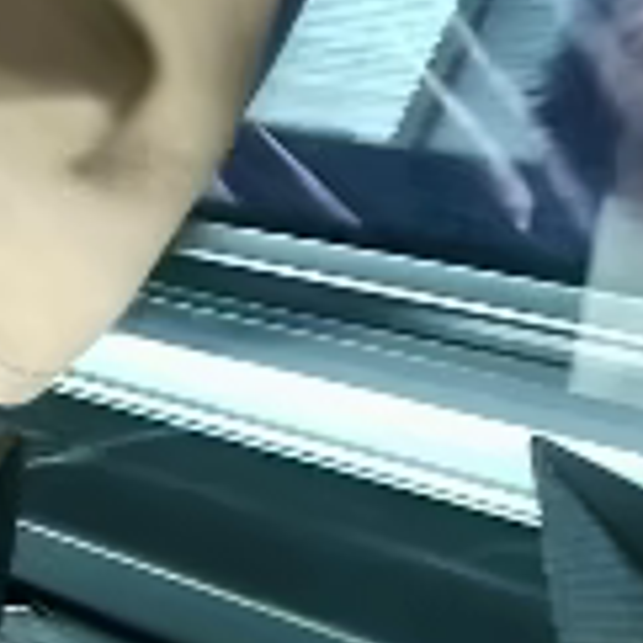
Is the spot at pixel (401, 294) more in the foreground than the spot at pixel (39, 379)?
Yes

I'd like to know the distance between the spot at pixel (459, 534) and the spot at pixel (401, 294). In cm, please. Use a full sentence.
The estimated distance from the spot at pixel (401, 294) to the spot at pixel (459, 534) is 7 cm.

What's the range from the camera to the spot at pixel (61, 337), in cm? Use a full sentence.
The camera sees the spot at pixel (61, 337) at a depth of 24 cm.

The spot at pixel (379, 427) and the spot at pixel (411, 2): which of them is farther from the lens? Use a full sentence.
Out of the spot at pixel (379, 427) and the spot at pixel (411, 2), the one further from the camera is the spot at pixel (379, 427).

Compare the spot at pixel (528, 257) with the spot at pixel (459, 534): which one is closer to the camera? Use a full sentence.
Comparing the spot at pixel (528, 257) with the spot at pixel (459, 534), the nearer to the camera is the spot at pixel (528, 257).

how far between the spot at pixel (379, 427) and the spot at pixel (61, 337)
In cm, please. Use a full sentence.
The Euclidean distance from the spot at pixel (379, 427) to the spot at pixel (61, 337) measures 7 cm.

